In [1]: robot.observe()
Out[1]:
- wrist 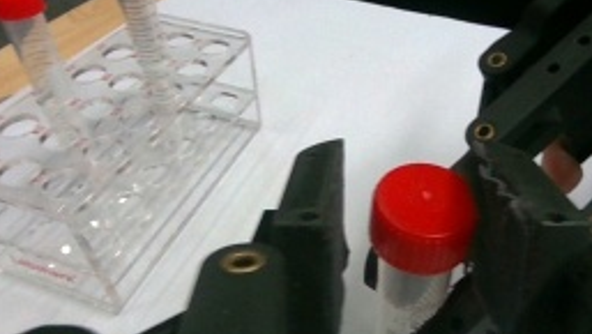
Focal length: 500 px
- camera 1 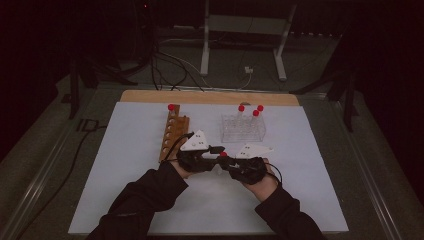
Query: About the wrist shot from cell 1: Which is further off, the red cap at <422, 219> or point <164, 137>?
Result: point <164, 137>
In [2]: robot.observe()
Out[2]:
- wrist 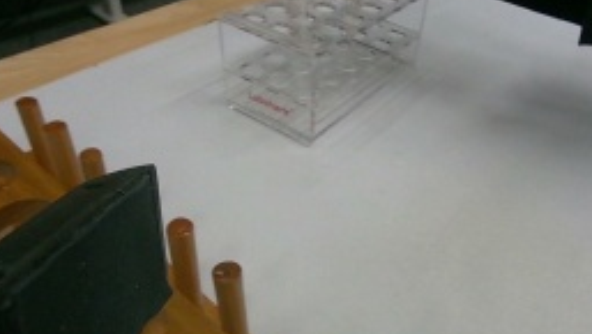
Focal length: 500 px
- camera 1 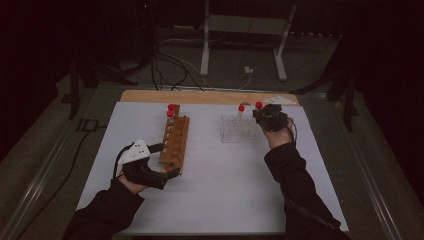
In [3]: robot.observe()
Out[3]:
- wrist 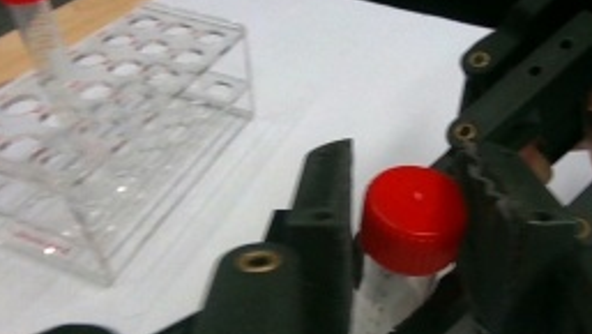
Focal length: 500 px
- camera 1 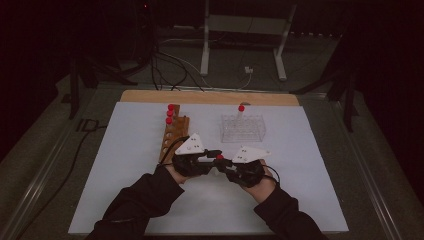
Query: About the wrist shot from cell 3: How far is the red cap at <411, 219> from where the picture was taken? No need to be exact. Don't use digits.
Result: nine centimetres
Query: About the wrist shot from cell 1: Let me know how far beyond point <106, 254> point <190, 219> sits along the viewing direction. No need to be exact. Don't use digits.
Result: five centimetres
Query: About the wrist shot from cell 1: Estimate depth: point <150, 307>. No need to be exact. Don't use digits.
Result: twenty-six centimetres
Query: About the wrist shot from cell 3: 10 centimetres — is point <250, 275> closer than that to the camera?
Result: yes
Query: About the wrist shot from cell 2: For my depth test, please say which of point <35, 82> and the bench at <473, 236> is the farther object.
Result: point <35, 82>
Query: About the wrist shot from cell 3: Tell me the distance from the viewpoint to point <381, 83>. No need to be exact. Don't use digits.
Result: thirty-nine centimetres
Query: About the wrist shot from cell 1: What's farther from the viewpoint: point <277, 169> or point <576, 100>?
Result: point <277, 169>
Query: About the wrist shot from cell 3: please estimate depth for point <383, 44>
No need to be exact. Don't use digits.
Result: forty-four centimetres
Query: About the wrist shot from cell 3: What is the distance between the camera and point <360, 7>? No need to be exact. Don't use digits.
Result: forty-nine centimetres
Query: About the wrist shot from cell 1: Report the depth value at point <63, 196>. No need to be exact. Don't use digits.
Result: twenty-two centimetres
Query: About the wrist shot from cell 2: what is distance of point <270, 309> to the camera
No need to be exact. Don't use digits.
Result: twenty-five centimetres
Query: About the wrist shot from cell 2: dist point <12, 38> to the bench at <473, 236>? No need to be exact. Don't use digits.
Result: one hundred eighty-five centimetres
